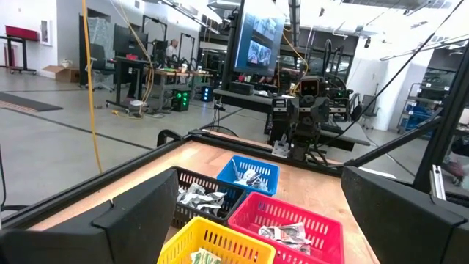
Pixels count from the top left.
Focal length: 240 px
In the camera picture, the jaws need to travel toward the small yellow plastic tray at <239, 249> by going down.
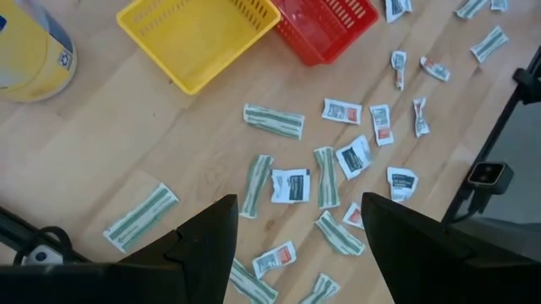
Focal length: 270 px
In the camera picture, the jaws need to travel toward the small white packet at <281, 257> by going down.
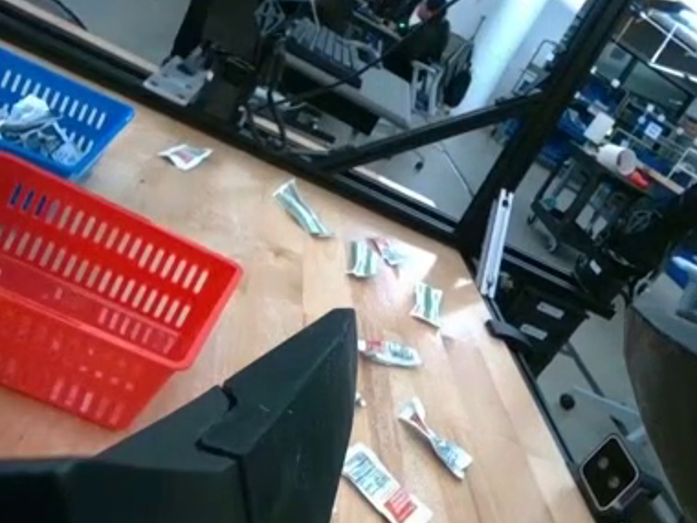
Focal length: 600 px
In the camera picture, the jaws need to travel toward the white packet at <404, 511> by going down.
